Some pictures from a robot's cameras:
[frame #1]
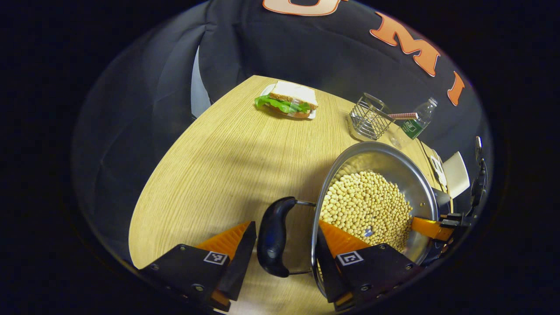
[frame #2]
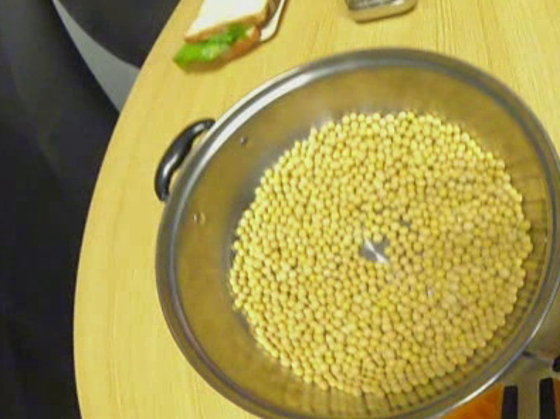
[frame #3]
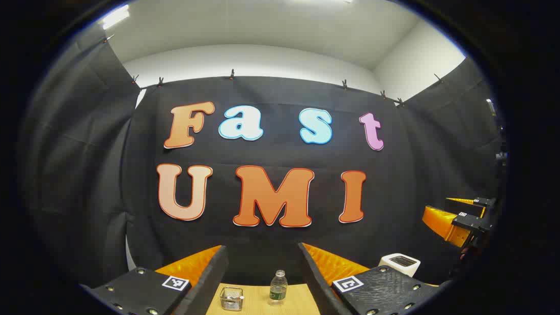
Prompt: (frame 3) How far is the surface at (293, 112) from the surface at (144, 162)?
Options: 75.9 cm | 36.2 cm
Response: 75.9 cm

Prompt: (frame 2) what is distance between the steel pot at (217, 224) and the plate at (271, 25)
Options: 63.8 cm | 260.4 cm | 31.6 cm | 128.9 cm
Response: 31.6 cm

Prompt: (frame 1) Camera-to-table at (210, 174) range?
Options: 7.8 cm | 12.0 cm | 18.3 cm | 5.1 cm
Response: 18.3 cm

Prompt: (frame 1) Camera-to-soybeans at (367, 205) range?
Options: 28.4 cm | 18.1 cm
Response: 18.1 cm

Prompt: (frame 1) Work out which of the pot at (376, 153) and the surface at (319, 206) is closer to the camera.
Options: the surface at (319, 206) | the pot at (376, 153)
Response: the surface at (319, 206)

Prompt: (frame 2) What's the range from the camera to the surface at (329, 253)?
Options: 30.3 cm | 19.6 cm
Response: 30.3 cm

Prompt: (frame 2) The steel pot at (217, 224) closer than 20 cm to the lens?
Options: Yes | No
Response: No

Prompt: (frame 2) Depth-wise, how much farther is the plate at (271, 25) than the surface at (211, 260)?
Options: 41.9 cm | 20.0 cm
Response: 20.0 cm

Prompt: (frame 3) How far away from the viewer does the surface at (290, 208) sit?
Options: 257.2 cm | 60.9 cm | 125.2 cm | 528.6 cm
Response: 60.9 cm

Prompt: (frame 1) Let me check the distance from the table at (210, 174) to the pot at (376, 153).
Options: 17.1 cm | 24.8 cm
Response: 24.8 cm

